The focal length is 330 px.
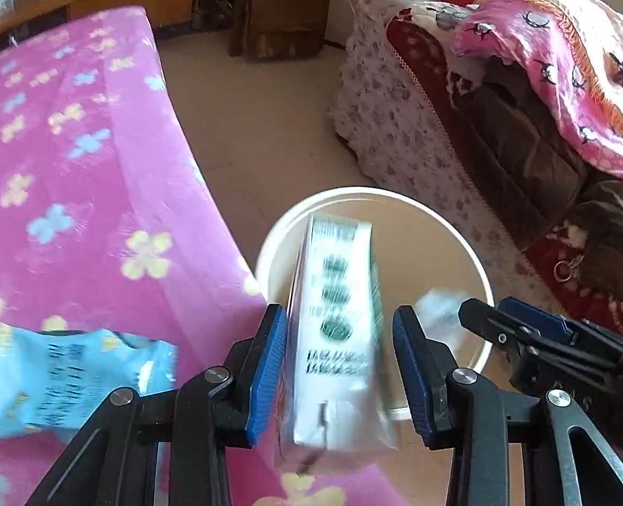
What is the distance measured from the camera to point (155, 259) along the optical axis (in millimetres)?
199

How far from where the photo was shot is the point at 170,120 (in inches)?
10.85

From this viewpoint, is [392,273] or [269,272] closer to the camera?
[269,272]

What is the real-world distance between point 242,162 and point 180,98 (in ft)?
1.321

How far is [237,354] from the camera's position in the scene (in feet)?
0.309

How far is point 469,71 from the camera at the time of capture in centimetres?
47.3

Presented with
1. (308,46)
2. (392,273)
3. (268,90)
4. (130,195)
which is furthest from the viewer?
(308,46)

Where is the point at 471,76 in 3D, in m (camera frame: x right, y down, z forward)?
(0.284, -0.319, 0.476)

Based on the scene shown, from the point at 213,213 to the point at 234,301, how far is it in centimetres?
7.1

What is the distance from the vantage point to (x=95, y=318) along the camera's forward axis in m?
0.169

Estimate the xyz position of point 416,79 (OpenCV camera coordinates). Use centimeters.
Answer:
(20.1, -34.1, 55.3)

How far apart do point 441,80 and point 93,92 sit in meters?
0.573

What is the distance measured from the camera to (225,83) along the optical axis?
3.489 ft

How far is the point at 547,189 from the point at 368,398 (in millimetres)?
492

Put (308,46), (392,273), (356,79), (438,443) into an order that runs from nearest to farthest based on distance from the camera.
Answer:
(438,443), (392,273), (356,79), (308,46)

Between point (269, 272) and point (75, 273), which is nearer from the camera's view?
point (75, 273)

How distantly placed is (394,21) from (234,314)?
2.121ft

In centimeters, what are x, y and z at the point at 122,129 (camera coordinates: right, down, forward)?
(-18.2, -11.4, 25.7)

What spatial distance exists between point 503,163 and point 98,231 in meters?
0.534

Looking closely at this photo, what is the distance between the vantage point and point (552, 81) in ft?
1.143

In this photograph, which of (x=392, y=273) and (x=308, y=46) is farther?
(x=308, y=46)

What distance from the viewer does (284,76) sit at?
1.153m

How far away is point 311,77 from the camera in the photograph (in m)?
1.184
